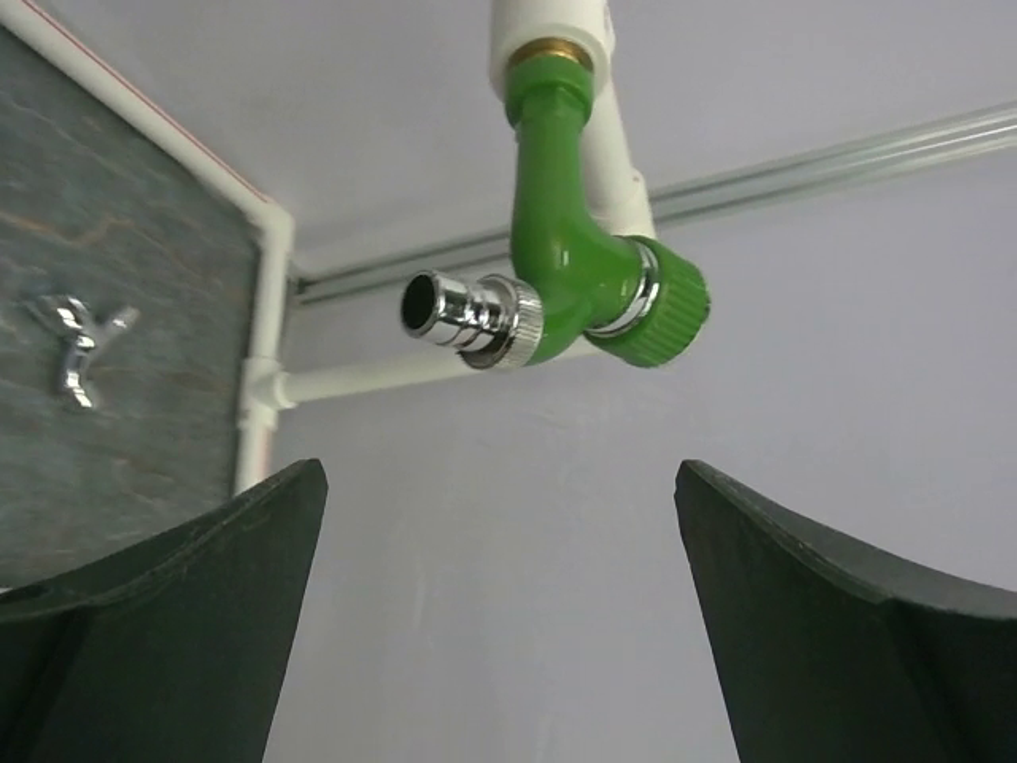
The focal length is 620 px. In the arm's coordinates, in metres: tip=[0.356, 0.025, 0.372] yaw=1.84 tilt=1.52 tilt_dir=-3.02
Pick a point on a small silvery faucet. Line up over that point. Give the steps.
Small silvery faucet: at (77, 342)
Spot straight below the gripper: left of the image
Gap right in the image ≈ 0.091 m
Gap up in the image ≈ 0.183 m
Image right, in the arm's axes = (cos(yaw), sin(yaw)) = (cos(1.84), sin(1.84)) = (-0.266, 0.964)
Image up, in the arm's axes = (-sin(yaw), cos(yaw)) = (-0.964, -0.266)
Move = gap right × image right + gap up × image up = 0.091 × (-0.266, 0.964) + 0.183 × (-0.964, -0.266) = (-0.201, 0.039) m
New position = tip + move = (0.356, 0.025) + (-0.201, 0.039) = (0.155, 0.064) m
Distance to move = √((-0.201)² + 0.039²) = 0.205 m
Lined up before the move (within 0.02 m)? 0.205 ≥ 0.02, so no
